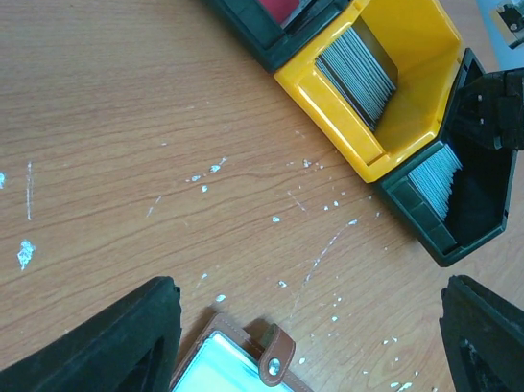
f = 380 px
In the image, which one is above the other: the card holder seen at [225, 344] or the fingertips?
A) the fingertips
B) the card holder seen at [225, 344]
A) the fingertips
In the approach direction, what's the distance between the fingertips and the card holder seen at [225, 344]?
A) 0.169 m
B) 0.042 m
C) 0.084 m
C) 0.084 m
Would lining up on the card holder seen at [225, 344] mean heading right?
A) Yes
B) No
B) No
